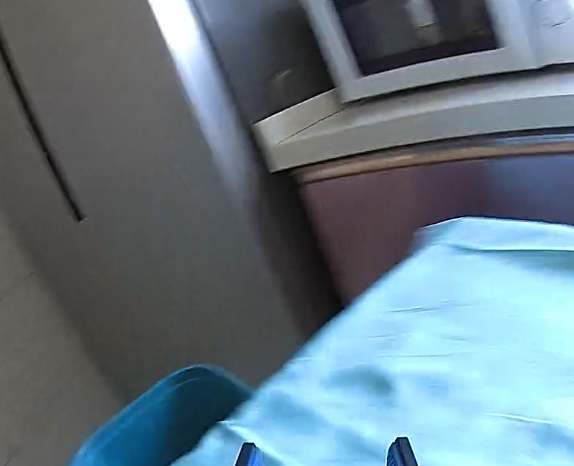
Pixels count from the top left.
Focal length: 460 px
Question: Locate the grey fridge with one point. Format: JSON
Answer: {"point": [83, 114]}

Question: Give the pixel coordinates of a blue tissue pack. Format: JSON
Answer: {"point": null}

Question: Find a white microwave. Give the pixel, then the depth in cm. Format: JSON
Answer: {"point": [430, 18], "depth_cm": 67.5}

